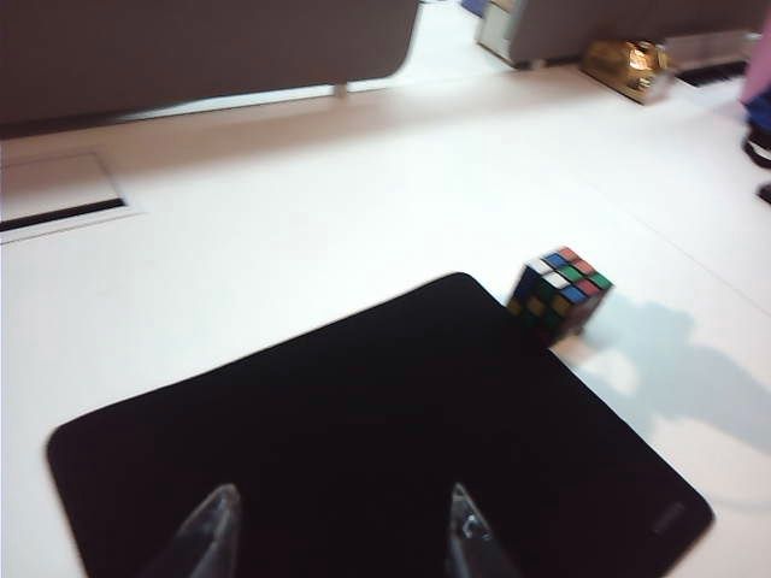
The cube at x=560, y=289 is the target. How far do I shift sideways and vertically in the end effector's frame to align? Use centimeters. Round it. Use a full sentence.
In the gripper frame, pointing the fingers straight at the cube at x=560, y=289 calls for a shift of 14 centimeters right and 14 centimeters down.

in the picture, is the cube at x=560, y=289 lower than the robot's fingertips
No.

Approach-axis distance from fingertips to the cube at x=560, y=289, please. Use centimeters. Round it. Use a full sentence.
To be level with the cube at x=560, y=289, the gripper must still advance 34 centimeters.

